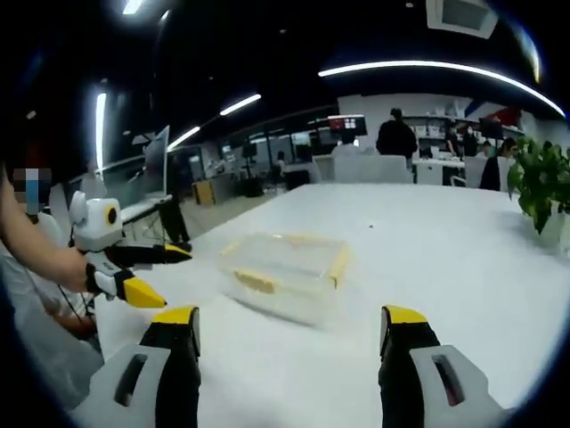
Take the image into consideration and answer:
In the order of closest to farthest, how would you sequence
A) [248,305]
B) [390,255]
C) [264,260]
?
[248,305] < [390,255] < [264,260]

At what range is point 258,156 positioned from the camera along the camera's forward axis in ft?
15.929

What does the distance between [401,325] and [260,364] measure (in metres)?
0.164

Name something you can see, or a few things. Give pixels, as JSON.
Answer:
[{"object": "clear plastic food container", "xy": [284, 266]}, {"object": "potted green plant", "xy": [533, 177]}]

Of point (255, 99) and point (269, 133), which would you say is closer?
point (255, 99)

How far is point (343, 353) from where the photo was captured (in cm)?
16.2

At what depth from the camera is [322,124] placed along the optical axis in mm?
4564

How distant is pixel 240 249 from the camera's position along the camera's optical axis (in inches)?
11.88

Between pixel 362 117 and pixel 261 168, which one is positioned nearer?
pixel 362 117

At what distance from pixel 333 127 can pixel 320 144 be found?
6.200ft

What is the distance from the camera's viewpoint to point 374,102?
13.610ft

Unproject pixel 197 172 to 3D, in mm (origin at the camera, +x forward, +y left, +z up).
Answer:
(4728, 2488, 1306)

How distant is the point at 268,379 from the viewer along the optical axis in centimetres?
14.3

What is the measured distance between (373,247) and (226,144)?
5.223 meters

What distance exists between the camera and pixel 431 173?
2.107 m

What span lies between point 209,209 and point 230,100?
110.97 inches

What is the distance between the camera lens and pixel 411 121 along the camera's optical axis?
12.491ft

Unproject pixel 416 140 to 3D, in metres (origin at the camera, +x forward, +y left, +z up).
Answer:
(1.776, -1.592, 0.973)
